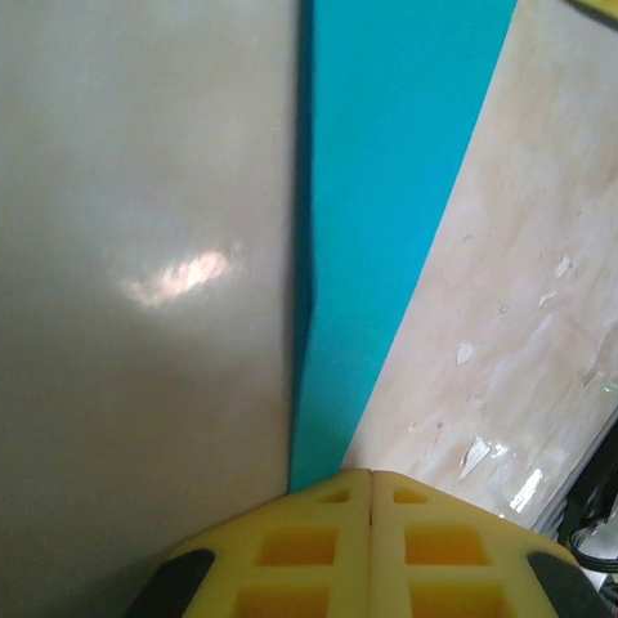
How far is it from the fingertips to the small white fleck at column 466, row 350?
About 3.8cm.
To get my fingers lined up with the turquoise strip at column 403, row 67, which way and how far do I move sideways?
0.4cm to the right.
